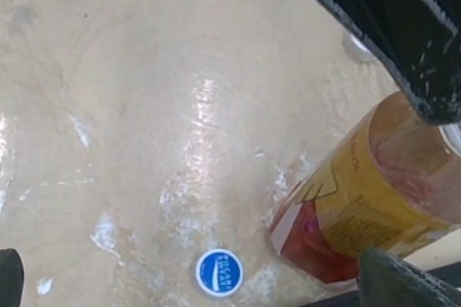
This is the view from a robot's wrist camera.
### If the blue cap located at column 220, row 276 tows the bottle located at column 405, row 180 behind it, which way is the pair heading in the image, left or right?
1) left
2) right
1

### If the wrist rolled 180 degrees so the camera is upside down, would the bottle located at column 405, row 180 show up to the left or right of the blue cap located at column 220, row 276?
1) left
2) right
1

